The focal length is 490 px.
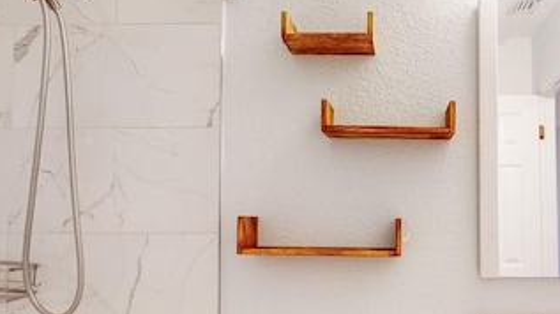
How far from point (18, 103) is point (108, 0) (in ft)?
1.20

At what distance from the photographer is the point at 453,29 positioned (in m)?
1.27

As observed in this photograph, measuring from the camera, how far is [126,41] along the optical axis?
1455 millimetres

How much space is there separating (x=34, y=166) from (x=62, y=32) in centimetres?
32

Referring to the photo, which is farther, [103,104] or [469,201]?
[103,104]

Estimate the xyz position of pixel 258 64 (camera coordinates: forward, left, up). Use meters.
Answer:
(1.38, 0.04, 0.25)

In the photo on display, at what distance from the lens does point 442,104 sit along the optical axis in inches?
49.3

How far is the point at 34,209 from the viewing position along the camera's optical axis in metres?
1.39

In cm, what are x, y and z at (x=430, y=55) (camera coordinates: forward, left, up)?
(128, -41, 27)

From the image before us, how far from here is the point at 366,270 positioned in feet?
4.11

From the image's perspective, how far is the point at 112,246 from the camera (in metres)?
1.40

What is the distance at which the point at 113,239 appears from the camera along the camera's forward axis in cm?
140

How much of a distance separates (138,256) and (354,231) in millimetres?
569

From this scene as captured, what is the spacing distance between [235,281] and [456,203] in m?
0.62

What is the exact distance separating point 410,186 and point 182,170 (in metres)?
0.61

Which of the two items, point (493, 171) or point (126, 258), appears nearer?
point (493, 171)

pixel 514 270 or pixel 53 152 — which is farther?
pixel 53 152

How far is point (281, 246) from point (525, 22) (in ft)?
2.88

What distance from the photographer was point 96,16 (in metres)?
1.48

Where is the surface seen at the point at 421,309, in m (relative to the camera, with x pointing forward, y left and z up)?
(1.21, -0.37, -0.40)

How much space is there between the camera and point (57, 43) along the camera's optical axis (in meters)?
1.49
